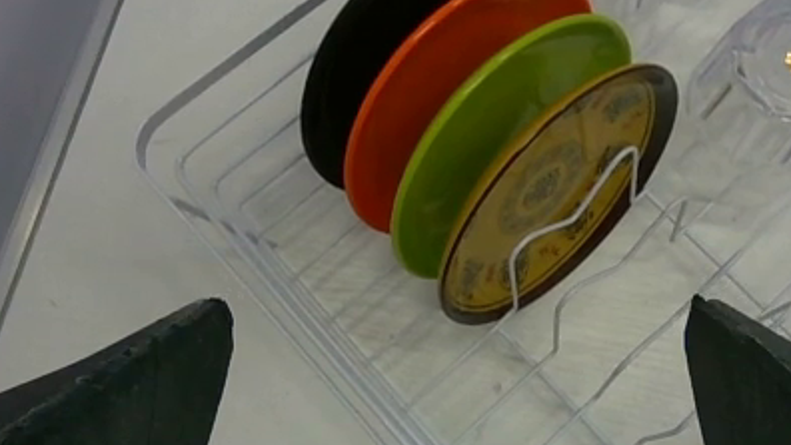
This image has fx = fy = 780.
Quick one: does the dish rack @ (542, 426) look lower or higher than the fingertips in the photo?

Lower

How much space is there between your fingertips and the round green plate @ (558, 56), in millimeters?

212

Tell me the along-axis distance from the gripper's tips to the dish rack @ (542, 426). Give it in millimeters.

112

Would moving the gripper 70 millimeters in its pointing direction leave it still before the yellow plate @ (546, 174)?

Yes

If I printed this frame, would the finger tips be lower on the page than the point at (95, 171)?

Yes

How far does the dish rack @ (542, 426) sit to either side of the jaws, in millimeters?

right by 34

